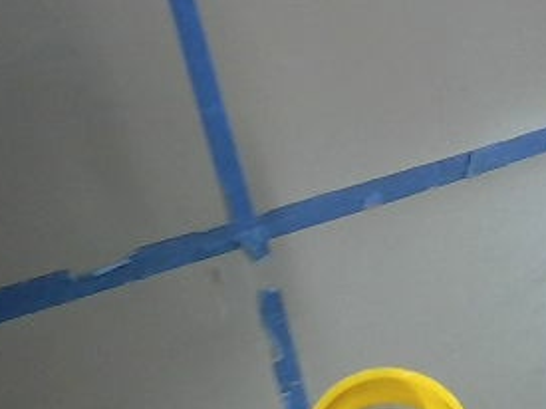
the camera and pixel (x=94, y=217) more than 400 millimetres apart?
nope
how far away is pixel (x=292, y=265) from the camera in this shot
338 millimetres
Is pixel (x=50, y=177) located more distant from the camera compared to pixel (x=372, y=284)?
nope
Could you estimate how far pixel (x=511, y=344) is from the camera?
386 millimetres
What depth would a depth sensor at the camera report for pixel (x=88, y=94)?
307 millimetres
Work out how far pixel (x=88, y=94) is from pixel (x=50, y=177).
31 millimetres
From where this photo was taken, how far away is pixel (x=274, y=388)?
329 millimetres
How far off is pixel (x=292, y=265) from pixel (x=94, y=217)?
76 millimetres
